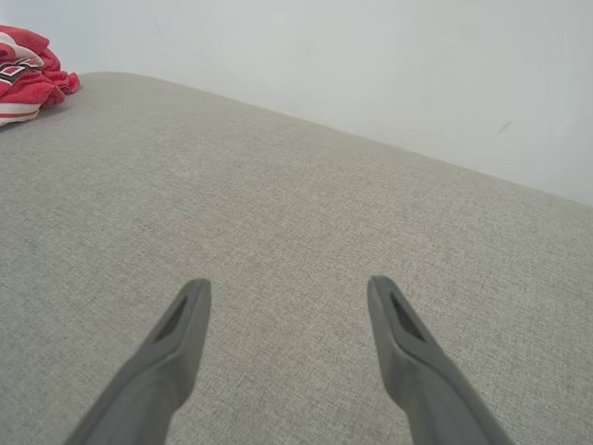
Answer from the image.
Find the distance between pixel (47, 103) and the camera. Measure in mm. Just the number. 420
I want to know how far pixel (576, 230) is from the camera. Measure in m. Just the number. 0.291
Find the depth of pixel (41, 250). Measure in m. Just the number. 0.245
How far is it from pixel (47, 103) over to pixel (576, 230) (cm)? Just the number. 50.5
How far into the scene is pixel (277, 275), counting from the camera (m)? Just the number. 0.227
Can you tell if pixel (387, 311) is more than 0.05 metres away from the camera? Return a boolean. true
